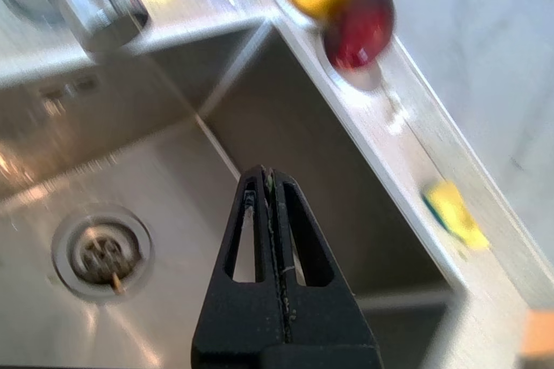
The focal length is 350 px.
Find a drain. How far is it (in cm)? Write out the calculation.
Location: (100, 240)
Edges: (52, 250), (150, 250)
Span in the image = 150 − 52 = 98 px
Actual span ≈ 10.5 cm
Depth = focal length × actual span ÷ span in the image = 350 × 10.5 ÷ 98 = 37.5 cm
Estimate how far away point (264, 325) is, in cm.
7.3
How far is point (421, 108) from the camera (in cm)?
44.4
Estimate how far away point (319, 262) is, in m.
0.09
